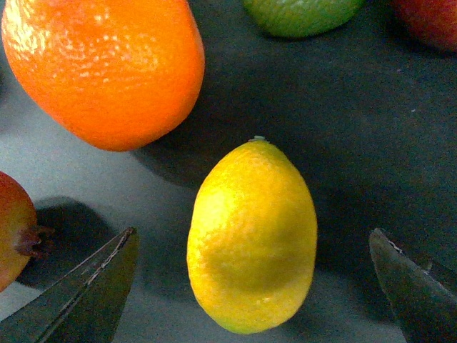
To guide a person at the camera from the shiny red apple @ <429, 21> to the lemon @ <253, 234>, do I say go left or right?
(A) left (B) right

(A) left

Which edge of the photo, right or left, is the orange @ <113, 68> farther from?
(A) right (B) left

(A) right

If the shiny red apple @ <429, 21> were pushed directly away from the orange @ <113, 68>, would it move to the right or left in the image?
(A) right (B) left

(A) right

